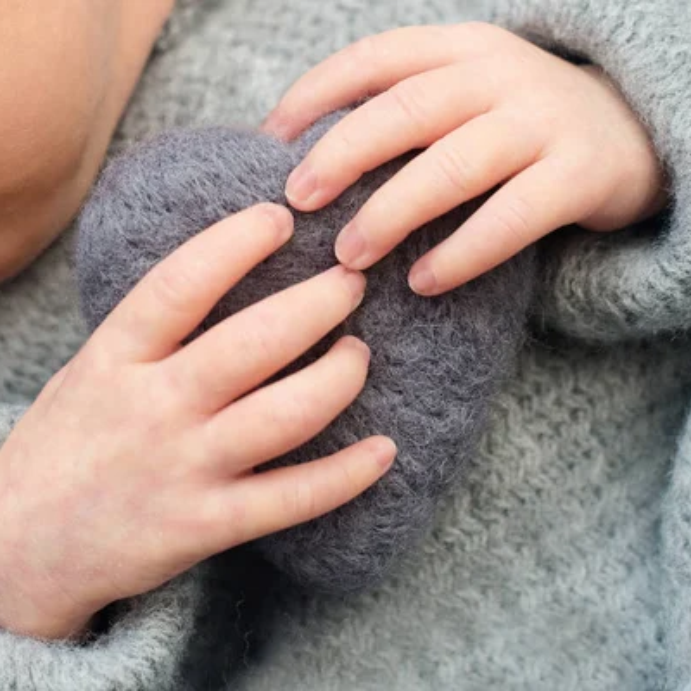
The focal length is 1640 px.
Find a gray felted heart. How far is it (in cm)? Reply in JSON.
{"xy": [393, 322], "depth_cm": 23.6}
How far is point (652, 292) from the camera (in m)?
0.257
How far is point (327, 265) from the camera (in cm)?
23.4
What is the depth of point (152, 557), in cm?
23.5
